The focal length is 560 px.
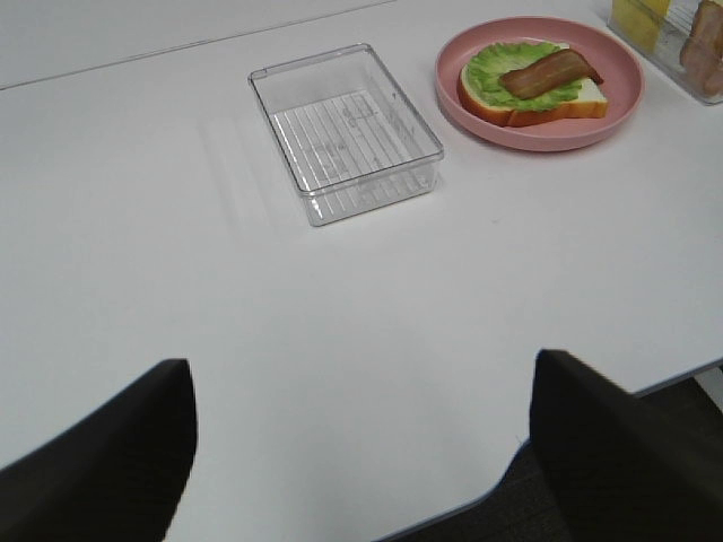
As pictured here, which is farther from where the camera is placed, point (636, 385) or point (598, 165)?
point (598, 165)

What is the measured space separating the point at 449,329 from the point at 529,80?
289mm

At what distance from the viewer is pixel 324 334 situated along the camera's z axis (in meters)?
0.426

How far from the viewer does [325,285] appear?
456mm

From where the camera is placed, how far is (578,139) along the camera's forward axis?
527mm

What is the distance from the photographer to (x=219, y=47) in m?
0.683

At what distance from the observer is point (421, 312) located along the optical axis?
1.429 ft

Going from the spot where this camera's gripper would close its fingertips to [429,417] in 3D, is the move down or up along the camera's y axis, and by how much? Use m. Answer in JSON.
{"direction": "down", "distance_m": 0.085}

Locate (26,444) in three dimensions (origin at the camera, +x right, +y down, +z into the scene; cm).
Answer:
(-22.6, 13.4, 38.1)

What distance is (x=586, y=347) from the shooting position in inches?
16.19

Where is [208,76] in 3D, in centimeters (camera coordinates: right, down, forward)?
(-17.4, -19.6, 64.6)

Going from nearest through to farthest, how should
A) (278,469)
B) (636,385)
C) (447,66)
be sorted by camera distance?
(278,469) → (636,385) → (447,66)

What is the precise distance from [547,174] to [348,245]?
20.3 cm

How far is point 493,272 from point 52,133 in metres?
0.472

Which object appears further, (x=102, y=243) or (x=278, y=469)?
(x=102, y=243)

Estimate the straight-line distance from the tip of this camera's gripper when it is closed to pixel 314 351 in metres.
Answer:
0.302

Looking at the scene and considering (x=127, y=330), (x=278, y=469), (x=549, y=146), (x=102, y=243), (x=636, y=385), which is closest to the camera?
(x=278, y=469)

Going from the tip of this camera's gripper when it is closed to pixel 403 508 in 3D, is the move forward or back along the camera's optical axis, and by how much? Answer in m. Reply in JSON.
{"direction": "forward", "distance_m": 0.225}

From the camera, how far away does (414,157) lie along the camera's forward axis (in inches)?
21.52

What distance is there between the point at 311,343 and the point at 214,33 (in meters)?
0.465

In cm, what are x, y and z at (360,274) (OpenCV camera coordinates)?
(0.1, 2.4, 46.1)

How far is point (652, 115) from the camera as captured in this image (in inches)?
22.59

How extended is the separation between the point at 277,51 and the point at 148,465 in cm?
64.3

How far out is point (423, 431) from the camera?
37.6 cm

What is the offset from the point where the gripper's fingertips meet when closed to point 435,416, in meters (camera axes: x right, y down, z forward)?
(0.052, 0.084, 0.261)

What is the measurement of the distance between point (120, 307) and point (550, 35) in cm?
53.5

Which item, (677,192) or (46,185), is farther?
(46,185)
